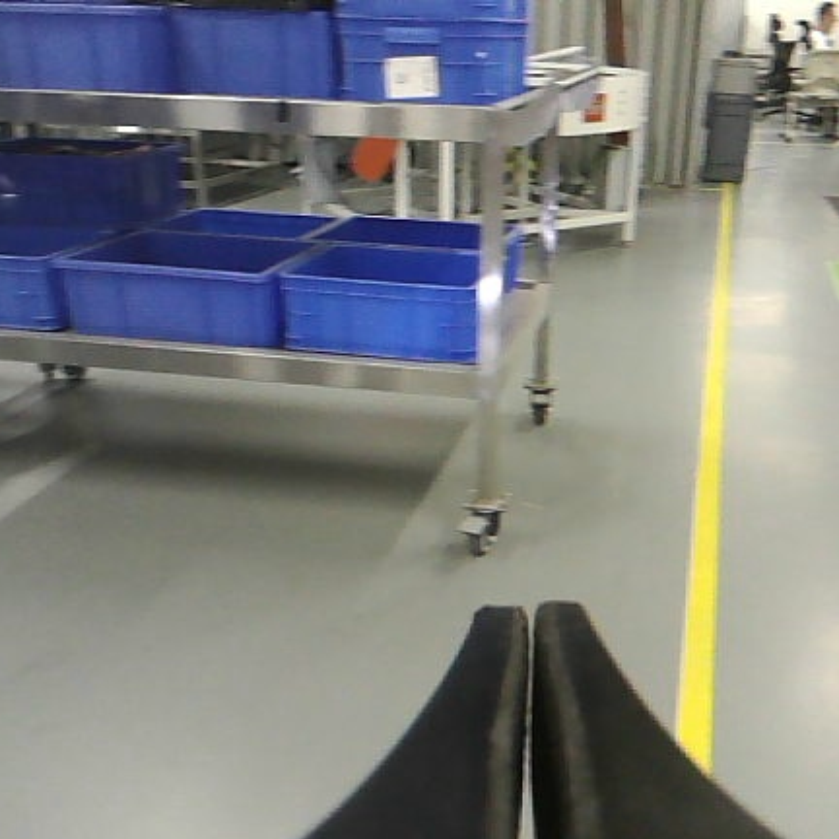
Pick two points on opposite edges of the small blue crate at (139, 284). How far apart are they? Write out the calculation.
True size ~ 47.7 cm
Opposite edges: (63, 279), (278, 294)
Apparent size = sqrt((278 - 63)**2 + (294 - 279)**2) = 216 px
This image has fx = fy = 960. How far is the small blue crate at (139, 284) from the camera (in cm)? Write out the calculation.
Depth = focal length * true size / apparent size = 960 * 47.7 / 216 = 212.0 cm
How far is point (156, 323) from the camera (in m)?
2.08
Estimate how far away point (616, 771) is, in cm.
8.0
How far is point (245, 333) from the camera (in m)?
2.05
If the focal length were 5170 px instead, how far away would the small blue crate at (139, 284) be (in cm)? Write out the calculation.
Depth = focal length * true size / apparent size = 5170 * 47.7 / 216 = 1141.7 cm
